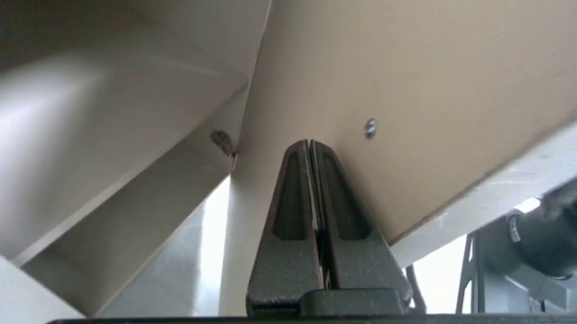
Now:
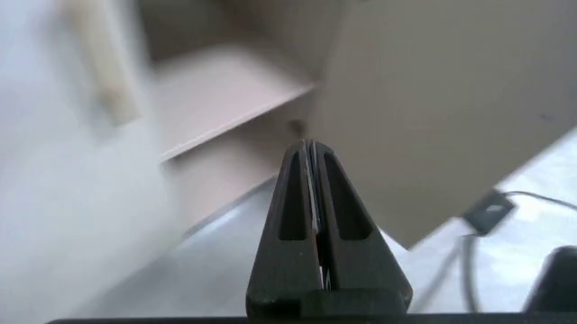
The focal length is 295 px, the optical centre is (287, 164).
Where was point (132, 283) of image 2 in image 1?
out of view
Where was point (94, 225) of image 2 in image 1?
out of view
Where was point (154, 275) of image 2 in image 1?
out of view
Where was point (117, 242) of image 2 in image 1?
out of view
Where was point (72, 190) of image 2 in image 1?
out of view
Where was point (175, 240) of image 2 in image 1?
out of view
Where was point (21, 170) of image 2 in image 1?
out of view
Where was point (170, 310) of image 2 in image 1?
out of view
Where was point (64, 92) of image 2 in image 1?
out of view
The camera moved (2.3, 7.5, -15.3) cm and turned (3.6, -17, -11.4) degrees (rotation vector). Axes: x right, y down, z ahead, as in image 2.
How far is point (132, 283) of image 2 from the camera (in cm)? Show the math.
Match in image 1: out of view, so can't triangulate
Estimated depth: about 71.8 cm
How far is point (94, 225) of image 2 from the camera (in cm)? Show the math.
Match in image 1: out of view, so can't triangulate
Estimated depth: about 44.7 cm
